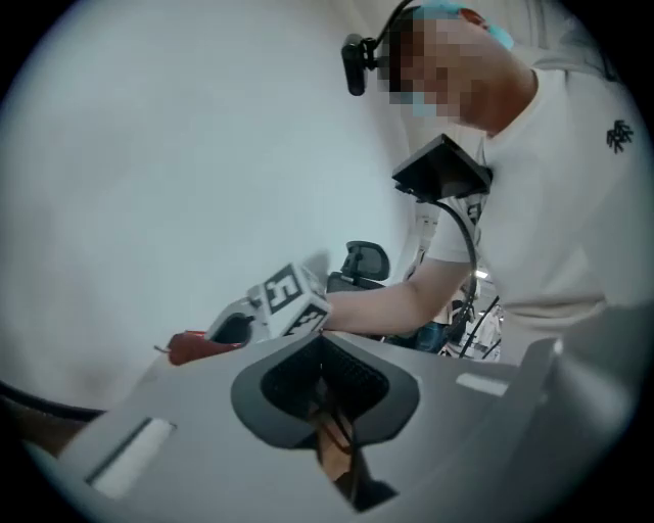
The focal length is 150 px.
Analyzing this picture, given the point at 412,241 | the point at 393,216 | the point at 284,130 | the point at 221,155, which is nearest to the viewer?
the point at 221,155

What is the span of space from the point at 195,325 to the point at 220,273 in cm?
20.0

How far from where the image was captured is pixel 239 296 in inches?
20.17

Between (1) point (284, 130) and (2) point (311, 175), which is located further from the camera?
(2) point (311, 175)

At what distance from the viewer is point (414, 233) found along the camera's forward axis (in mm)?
2502

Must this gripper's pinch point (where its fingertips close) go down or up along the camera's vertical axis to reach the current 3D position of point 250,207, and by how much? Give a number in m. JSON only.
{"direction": "up", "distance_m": 0.231}

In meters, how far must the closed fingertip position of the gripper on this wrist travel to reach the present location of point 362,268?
0.575

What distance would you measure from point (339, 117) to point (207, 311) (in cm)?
105.8

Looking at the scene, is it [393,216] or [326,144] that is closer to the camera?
[326,144]

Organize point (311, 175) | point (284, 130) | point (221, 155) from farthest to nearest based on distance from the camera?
point (311, 175) > point (284, 130) > point (221, 155)

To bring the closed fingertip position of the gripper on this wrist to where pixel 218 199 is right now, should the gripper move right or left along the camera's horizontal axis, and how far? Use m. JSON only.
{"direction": "left", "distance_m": 0.327}

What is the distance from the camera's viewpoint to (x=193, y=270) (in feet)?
1.228

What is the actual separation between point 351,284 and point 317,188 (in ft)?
1.525

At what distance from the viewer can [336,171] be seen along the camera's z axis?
73.5 centimetres

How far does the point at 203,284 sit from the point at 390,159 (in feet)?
5.269

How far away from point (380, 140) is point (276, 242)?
3.786 feet

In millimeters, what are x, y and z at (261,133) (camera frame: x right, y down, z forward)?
(-219, -428, 406)

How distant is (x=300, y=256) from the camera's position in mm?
700

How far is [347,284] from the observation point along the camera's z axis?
707 mm

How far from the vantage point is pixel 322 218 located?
2.443 feet

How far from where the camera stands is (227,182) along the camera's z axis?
1.272 feet

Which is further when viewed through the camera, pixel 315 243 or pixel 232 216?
pixel 315 243

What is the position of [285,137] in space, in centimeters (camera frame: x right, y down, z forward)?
(-15.4, -46.5, 47.8)

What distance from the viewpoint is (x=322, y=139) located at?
1.994 feet

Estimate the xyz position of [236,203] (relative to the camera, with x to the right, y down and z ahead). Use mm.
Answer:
(-283, -180, 429)

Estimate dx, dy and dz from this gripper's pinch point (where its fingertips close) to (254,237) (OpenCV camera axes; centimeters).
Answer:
(-25.9, -13.6, 39.9)

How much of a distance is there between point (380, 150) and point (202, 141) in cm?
120.1
